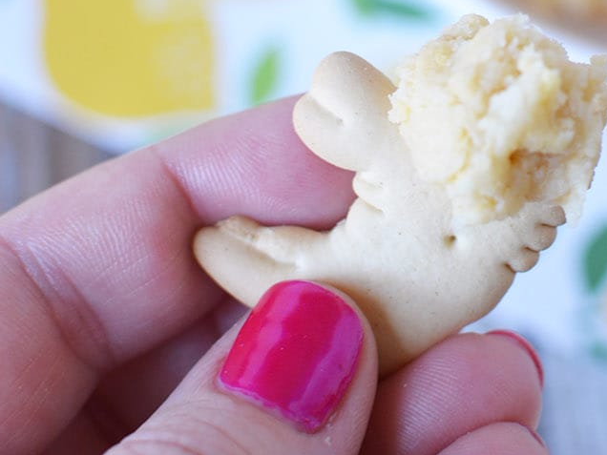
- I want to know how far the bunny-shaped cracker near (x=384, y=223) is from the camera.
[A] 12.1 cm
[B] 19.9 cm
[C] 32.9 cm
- [B]
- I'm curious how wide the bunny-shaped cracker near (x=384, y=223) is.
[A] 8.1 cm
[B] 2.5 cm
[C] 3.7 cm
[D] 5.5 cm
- [C]
